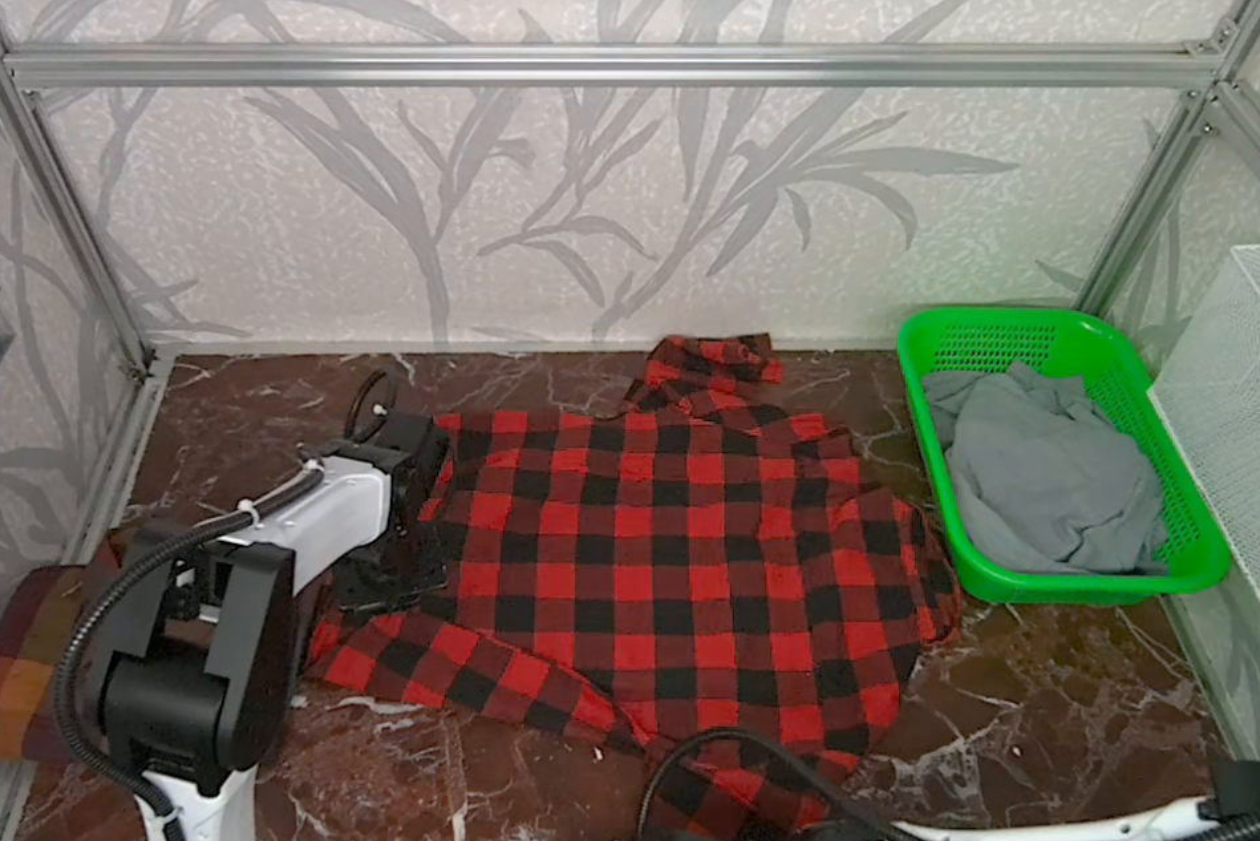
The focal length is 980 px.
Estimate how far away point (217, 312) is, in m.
1.25
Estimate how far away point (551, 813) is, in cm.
87.9
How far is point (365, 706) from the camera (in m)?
0.94
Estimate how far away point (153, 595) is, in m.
0.55
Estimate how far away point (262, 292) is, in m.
1.23
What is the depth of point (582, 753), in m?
0.91
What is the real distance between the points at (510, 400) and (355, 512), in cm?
52.2
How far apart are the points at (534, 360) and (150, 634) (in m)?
0.75
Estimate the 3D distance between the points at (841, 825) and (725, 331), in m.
0.78
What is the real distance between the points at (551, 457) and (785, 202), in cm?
40.2
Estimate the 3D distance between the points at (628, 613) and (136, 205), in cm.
72.4
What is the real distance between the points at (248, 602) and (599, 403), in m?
0.71
